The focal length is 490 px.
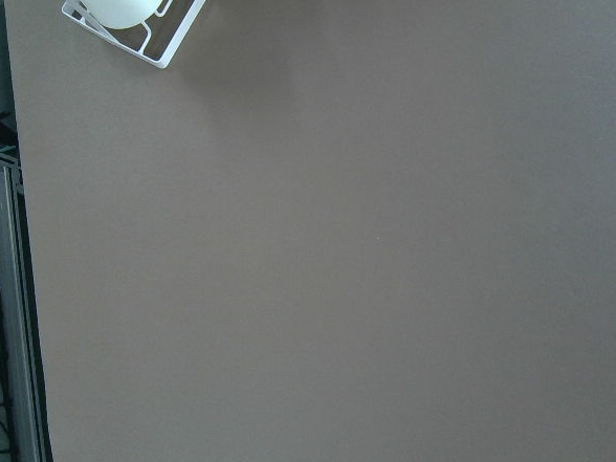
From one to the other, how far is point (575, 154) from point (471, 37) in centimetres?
14.0

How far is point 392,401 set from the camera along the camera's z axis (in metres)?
0.419

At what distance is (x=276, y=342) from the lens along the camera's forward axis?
44.0 cm

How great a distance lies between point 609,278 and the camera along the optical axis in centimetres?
40.7

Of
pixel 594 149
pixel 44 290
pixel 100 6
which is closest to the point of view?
pixel 100 6

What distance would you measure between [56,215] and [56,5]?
230 millimetres

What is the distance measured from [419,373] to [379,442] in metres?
0.068

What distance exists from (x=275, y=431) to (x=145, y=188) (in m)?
0.260

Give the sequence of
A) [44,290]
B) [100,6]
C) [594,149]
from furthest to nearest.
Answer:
[44,290] → [594,149] → [100,6]

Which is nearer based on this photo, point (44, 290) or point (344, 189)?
point (344, 189)

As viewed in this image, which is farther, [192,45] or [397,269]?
[192,45]

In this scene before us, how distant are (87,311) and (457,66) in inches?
16.49

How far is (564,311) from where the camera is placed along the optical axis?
409 millimetres

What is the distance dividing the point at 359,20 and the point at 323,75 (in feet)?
0.209

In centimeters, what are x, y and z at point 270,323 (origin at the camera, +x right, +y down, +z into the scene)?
(-3.4, 8.4, 44.3)

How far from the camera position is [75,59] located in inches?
19.95

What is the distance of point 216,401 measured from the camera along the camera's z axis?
441 mm

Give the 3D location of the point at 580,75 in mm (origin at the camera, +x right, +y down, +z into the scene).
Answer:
(239, -136, 430)

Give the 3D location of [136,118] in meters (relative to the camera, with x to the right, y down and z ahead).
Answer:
(-0.172, -0.113, 0.488)

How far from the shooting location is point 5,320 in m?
1.318

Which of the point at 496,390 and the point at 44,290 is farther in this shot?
the point at 44,290

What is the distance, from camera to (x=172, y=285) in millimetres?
461

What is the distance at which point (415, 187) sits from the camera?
439 mm
